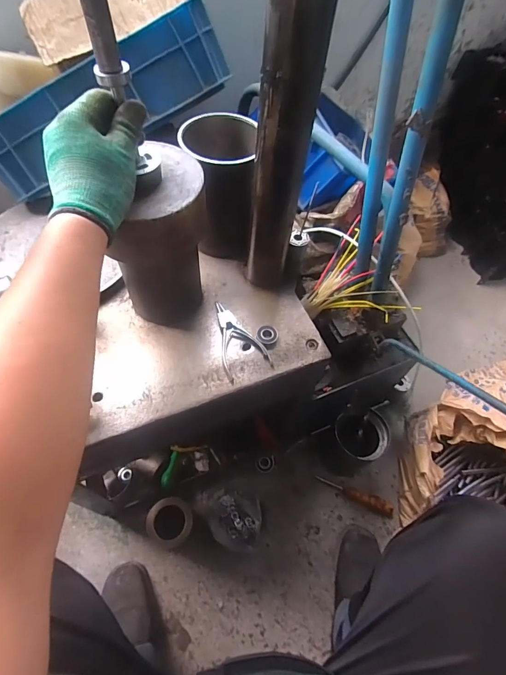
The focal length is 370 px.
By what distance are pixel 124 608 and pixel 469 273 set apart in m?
1.39

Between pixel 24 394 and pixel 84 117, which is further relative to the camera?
pixel 84 117

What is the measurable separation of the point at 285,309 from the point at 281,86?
1.037ft

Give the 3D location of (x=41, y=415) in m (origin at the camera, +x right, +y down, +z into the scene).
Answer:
(-0.129, 0.048, 0.223)

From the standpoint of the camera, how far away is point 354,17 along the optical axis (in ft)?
3.07

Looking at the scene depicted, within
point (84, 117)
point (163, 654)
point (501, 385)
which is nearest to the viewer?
point (84, 117)

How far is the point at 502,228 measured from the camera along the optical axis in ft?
3.92

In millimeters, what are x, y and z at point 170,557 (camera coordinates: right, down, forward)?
(-177, 475, 787)

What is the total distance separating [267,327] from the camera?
1.877ft

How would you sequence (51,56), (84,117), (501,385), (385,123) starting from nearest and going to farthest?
(84,117) < (385,123) < (51,56) < (501,385)

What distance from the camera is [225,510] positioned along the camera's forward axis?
0.82 metres

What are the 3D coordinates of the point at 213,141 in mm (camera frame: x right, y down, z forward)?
(-66, -326, 612)

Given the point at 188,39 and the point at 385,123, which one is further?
the point at 188,39

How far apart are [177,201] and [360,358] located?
509 mm

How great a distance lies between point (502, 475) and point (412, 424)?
0.28 metres

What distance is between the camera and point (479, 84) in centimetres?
114.3

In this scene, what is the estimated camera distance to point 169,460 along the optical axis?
33.58 inches

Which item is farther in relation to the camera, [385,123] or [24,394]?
[385,123]

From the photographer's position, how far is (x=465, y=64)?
3.799ft

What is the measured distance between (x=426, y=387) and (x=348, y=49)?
92.9 cm

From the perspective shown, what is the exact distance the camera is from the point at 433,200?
1226 millimetres

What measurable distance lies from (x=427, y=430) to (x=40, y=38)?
999 mm

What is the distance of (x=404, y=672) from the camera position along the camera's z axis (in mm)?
385
